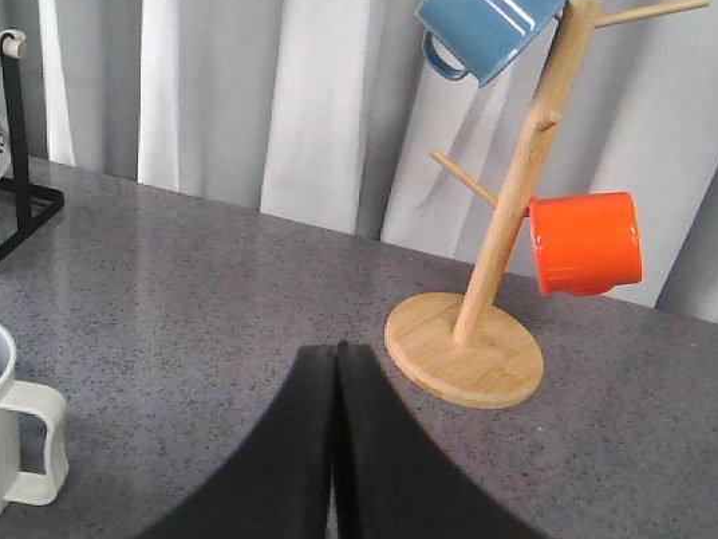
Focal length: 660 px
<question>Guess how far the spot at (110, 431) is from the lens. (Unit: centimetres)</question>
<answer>About 43.0 centimeters</answer>
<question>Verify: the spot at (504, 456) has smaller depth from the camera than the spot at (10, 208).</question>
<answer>Yes</answer>
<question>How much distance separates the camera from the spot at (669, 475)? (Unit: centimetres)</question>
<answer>About 49.3 centimeters</answer>
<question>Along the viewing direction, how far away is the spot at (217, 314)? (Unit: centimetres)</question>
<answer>About 54.5 centimeters</answer>
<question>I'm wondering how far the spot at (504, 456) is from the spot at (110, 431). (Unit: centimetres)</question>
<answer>About 26.8 centimeters</answer>
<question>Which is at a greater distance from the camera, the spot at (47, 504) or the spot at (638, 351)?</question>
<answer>The spot at (638, 351)</answer>
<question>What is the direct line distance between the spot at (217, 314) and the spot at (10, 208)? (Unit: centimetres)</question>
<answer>About 23.0 centimeters</answer>
